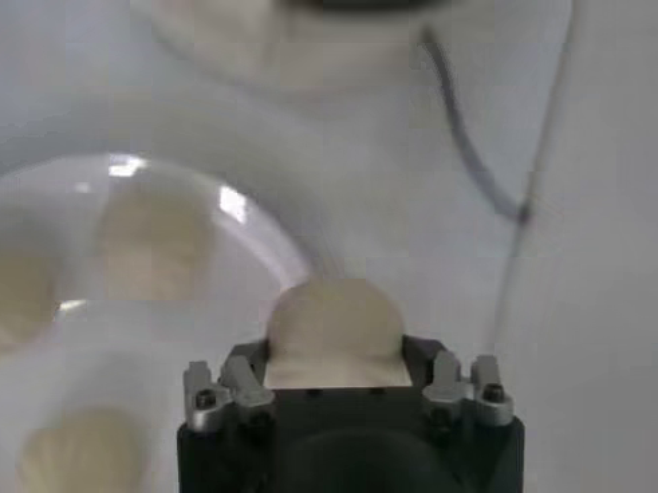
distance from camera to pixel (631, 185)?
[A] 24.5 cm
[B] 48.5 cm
[B] 48.5 cm
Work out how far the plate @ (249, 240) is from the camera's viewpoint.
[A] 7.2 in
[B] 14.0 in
[B] 14.0 in
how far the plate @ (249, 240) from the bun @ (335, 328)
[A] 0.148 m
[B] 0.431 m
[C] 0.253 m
[A] 0.148 m
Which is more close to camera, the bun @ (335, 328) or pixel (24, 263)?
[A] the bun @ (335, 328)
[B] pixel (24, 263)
[A] the bun @ (335, 328)
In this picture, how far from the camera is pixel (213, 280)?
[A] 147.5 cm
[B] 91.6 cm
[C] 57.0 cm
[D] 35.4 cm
[D] 35.4 cm
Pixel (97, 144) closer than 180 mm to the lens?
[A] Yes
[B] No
[B] No
